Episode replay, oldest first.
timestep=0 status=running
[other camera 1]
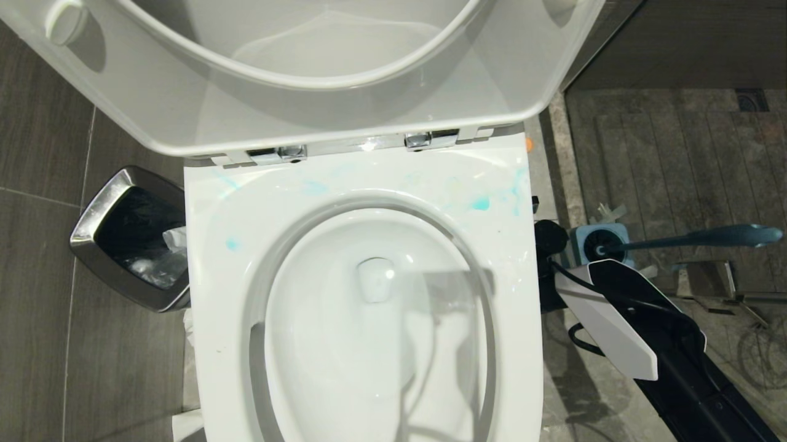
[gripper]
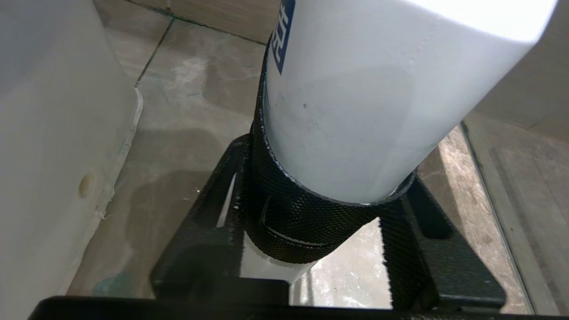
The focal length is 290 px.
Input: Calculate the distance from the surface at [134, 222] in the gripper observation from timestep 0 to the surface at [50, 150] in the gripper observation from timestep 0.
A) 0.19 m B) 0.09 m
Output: B
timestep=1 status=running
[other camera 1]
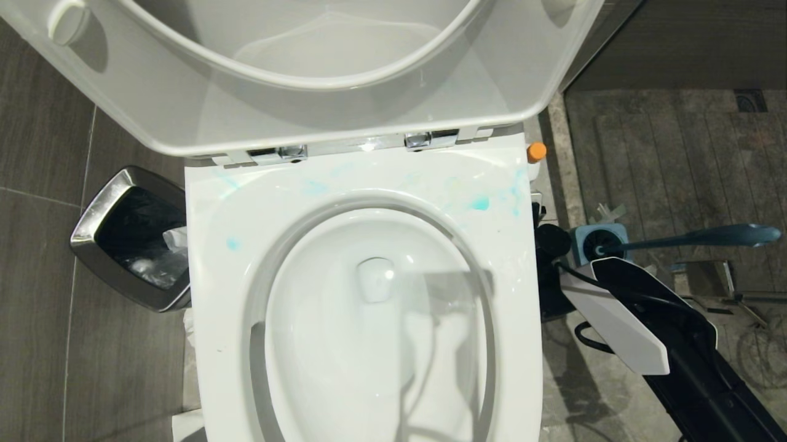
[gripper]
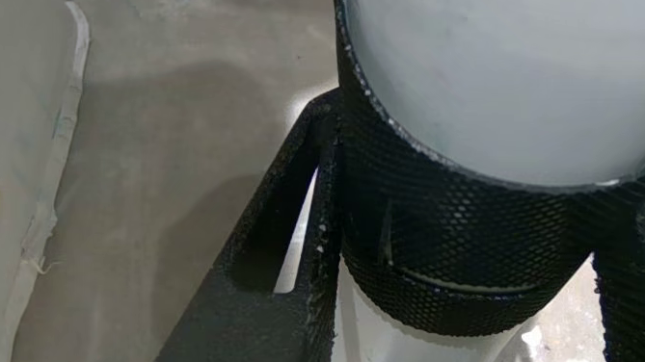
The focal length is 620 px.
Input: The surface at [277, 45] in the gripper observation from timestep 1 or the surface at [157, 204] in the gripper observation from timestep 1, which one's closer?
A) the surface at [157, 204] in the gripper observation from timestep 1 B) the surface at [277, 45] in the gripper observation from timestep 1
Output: A
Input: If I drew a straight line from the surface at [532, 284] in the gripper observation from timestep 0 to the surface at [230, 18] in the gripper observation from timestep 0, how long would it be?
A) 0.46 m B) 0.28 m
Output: A
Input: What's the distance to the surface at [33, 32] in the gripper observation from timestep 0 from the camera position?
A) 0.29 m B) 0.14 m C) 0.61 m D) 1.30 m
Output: B
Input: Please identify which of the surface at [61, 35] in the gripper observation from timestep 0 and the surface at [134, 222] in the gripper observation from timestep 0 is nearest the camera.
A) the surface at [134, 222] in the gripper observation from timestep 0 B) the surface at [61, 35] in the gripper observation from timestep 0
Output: B
